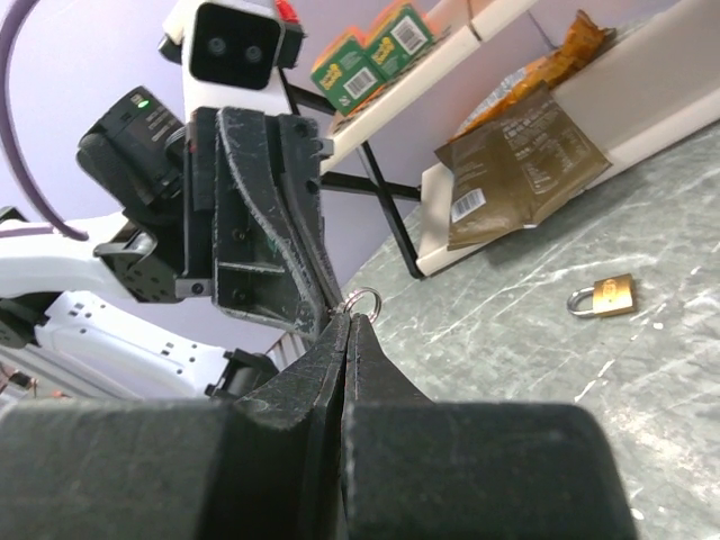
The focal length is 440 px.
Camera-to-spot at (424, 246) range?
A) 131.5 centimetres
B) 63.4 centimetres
B

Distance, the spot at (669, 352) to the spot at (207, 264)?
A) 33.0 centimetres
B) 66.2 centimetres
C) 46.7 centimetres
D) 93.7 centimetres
A

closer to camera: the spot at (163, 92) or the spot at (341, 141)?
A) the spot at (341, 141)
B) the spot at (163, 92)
A

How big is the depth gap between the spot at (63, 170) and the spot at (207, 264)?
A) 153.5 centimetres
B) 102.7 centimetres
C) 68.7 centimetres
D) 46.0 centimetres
D

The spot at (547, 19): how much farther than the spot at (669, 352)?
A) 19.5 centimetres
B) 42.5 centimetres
B

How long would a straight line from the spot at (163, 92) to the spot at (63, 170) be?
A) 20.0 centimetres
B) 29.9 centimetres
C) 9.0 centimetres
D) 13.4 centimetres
A

